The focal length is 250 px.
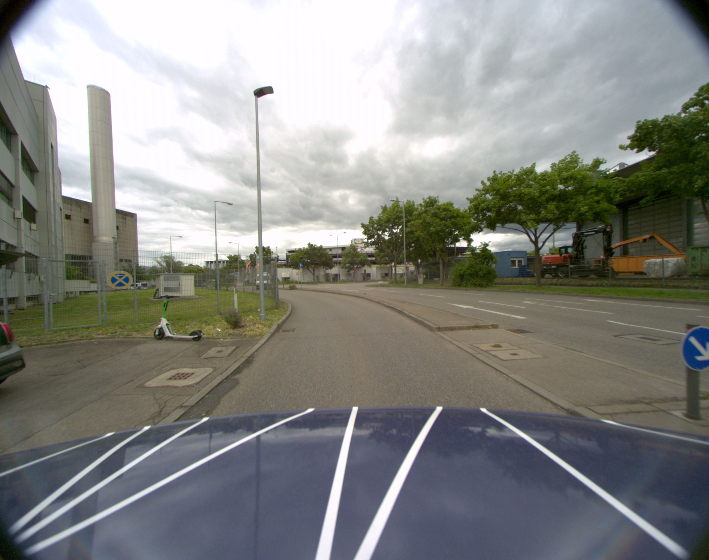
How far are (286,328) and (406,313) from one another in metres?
4.77

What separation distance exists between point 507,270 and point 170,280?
31.5 m

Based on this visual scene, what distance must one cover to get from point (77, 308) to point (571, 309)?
27146 mm

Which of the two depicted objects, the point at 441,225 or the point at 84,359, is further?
the point at 441,225

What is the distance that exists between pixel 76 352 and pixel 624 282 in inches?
1054

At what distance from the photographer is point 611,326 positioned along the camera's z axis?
24.0ft

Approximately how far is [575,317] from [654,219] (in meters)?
28.0

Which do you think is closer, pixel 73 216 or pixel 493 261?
pixel 493 261

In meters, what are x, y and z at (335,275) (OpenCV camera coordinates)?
(-5.86, -2.12, 71.49)

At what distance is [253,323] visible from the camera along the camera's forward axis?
8.64m

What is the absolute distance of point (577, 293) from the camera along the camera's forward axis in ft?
49.6

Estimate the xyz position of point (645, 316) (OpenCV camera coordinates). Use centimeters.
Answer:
(998, 114, 856)

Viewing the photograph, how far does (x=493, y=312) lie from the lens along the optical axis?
34.2ft

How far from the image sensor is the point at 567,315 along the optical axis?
907 cm

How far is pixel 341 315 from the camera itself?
1100cm

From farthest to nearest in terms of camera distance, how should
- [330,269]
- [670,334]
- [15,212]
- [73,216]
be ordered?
[73,216], [330,269], [15,212], [670,334]

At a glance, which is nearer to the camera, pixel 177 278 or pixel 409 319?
pixel 409 319

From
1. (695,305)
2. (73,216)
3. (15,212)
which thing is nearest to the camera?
(695,305)

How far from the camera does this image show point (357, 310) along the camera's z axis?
40.9 ft

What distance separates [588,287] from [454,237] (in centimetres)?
1134

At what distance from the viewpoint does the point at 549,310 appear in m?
10.4

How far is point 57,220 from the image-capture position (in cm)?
2448

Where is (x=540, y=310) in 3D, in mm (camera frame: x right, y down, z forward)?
(7593, 1147, 10265)
